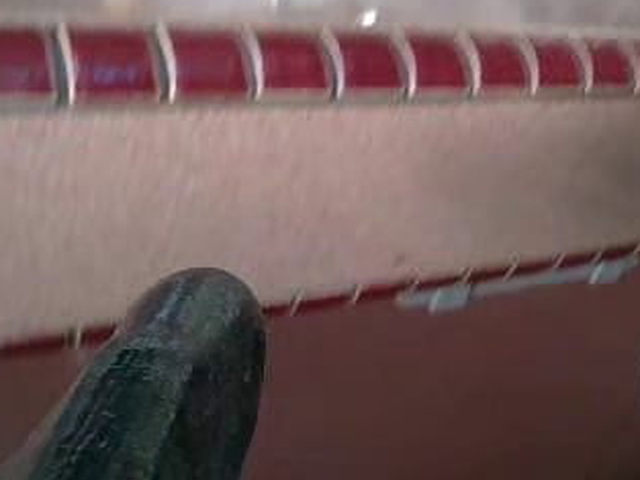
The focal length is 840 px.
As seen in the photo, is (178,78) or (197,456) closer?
(197,456)

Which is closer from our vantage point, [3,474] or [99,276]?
[3,474]

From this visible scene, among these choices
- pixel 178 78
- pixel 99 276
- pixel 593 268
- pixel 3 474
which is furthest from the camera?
pixel 593 268

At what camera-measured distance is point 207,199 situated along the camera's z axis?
201 millimetres

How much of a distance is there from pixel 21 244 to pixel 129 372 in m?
0.126

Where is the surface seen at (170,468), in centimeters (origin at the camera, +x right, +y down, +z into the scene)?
(-1.2, 1.9, 6.8)

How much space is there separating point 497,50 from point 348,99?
0.048 m

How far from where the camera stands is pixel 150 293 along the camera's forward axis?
9.4cm

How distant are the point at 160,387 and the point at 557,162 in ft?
0.622

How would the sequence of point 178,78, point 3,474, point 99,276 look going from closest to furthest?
point 3,474
point 178,78
point 99,276

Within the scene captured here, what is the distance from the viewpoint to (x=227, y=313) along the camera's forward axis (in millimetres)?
92

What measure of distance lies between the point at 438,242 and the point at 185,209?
81mm

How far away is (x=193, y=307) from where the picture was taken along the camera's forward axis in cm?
8.9

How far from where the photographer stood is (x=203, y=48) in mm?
185

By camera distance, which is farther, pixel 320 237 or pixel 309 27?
pixel 320 237

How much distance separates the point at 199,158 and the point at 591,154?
0.394 feet

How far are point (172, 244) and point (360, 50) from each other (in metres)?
0.066

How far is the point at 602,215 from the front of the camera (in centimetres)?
26.7

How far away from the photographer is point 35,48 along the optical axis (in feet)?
0.555

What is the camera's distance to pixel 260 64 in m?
0.188

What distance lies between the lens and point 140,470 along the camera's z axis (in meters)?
0.064

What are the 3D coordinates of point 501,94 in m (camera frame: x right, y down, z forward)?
(0.048, -0.038, 0.213)

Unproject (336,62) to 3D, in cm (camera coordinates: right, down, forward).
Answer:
(0.4, -4.2, 19.6)
